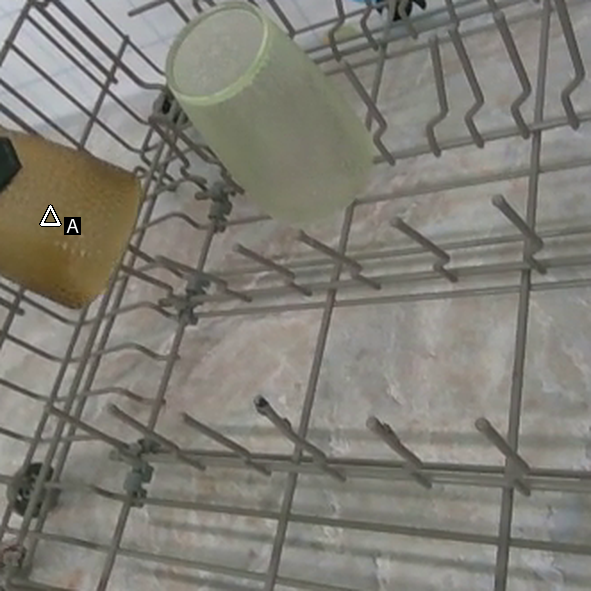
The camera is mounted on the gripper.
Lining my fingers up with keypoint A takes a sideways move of 12 centimeters left.
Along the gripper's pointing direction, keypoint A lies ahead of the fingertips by 22 centimeters.
